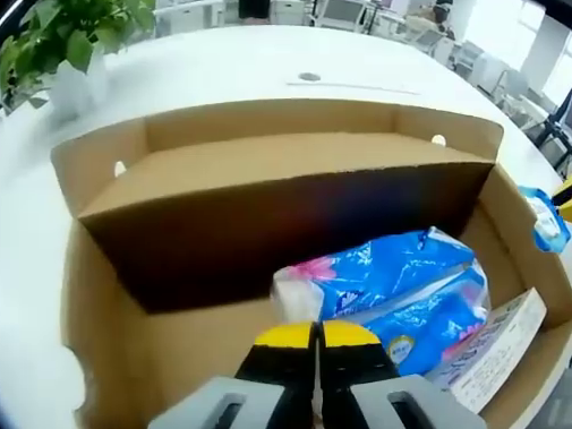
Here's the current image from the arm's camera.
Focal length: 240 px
Let me know the depth of the spot at pixel column 125, row 173.
[1] 14.5 cm
[2] 6.7 cm
-> 1
how far away is the spot at pixel column 301, row 298 from the camera in this shot
[1] 12.7 cm
[2] 6.9 cm
-> 1
Tell me if the spot at pixel column 144, row 358 is nearer to the camera than 30 cm.
[1] Yes
[2] No
-> 1
Say the depth of the spot at pixel column 189, row 236.
[1] 18.1 cm
[2] 11.8 cm
-> 2
Depth to the spot at pixel column 455, row 93, please.
[1] 86.9 cm
[2] 47.2 cm
-> 2
depth from camera for the spot at pixel column 266, row 125
[1] 23.4 cm
[2] 40.9 cm
-> 1
camera to the spot at pixel column 257, row 259 distance pls
[1] 7.0 cm
[2] 14.7 cm
[3] 31.1 cm
[4] 3.3 cm
-> 2
